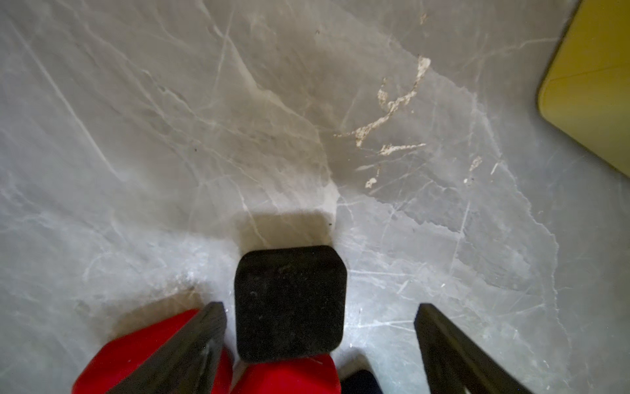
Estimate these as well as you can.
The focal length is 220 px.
How should I move — left/right, up/down — so the gripper aims at the red box at 285,379? Reply in plain English.
Move the gripper 1.8 cm to the left and 5.9 cm down.
Relative to my fingertips, how far to the side is the black brooch box at 289,304? Reply in plain English.
Looks like 1.5 cm to the left.
How far ahead, along the approach direction, is the black brooch box at 289,304 from the gripper fingers? Reply in plain English.
The black brooch box at 289,304: 1.5 cm.
